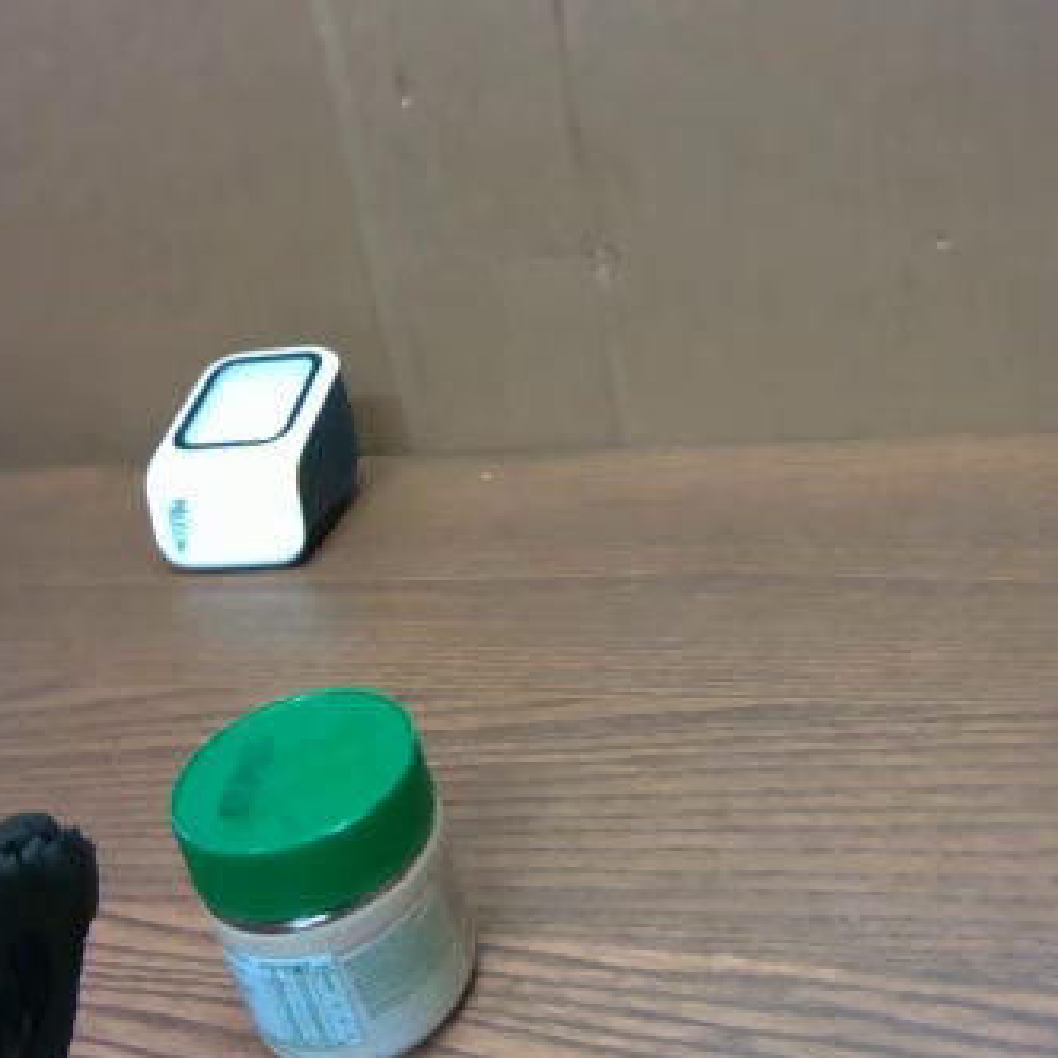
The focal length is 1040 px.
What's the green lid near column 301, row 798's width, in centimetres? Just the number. 6.1
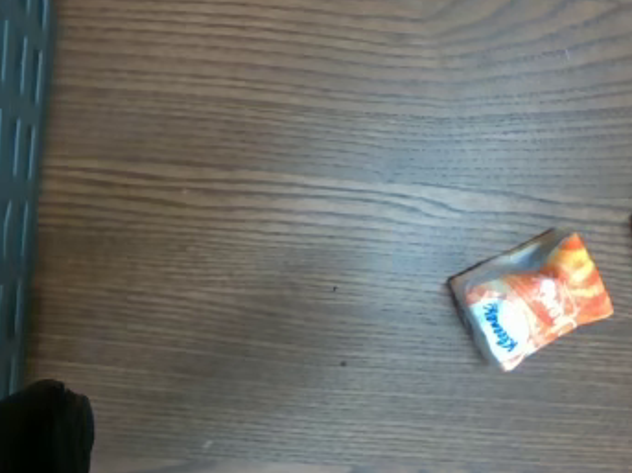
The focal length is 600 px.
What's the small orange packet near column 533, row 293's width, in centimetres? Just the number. 5.3
